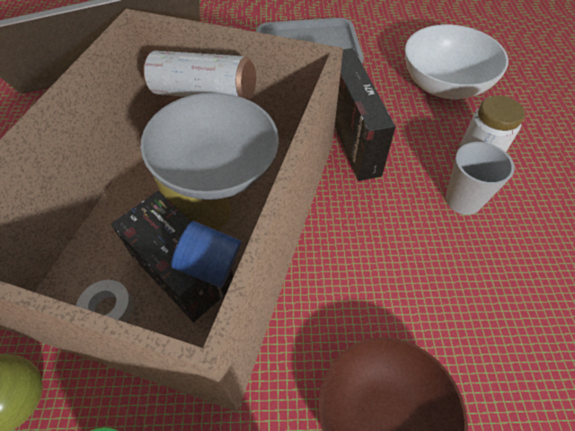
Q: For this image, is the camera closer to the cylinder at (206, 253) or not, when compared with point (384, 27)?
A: Yes.
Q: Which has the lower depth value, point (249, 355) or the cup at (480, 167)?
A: Point (249, 355), by the look of it.
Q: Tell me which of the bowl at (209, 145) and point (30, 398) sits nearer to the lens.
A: Point (30, 398), it seems.
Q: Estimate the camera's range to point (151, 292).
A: It's roughly 51.8 centimeters from the lens.
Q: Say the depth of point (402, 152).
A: The depth is 64.6 centimeters.
